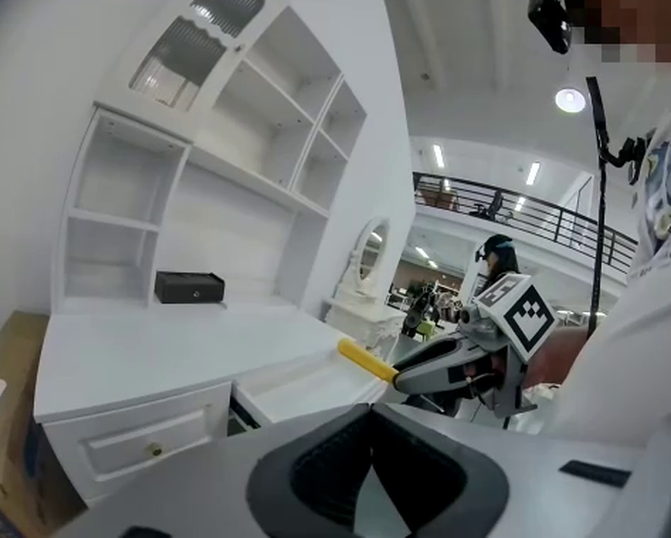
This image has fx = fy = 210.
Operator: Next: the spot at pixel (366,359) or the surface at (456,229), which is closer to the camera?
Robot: the spot at pixel (366,359)
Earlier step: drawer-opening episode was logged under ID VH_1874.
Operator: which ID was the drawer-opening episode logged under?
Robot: It was logged under VH_1874.
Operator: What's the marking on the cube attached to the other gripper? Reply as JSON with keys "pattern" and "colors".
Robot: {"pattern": "square fiducial-style marker", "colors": ["black", "white"]}
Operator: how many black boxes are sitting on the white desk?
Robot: Just one
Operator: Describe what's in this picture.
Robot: A wrist or gripper camera view of a white desk with shelves and an open drawer, with another gripper holding a yellow object near the drawer and a person and railed balcony in the background.
